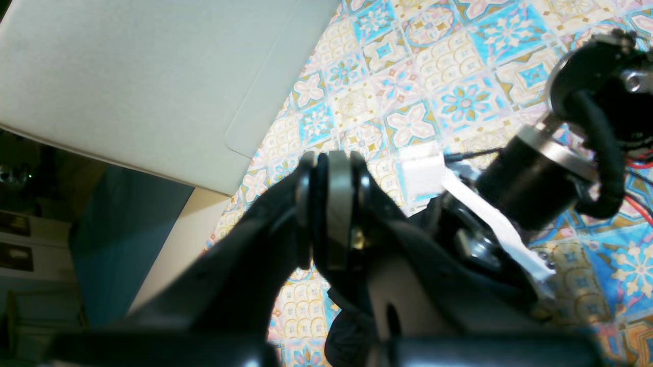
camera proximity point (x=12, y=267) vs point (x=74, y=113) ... Point (x=74, y=113)
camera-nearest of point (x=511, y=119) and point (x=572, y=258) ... Point (x=572, y=258)
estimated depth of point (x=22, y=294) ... 207 cm
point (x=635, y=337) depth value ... 27 cm
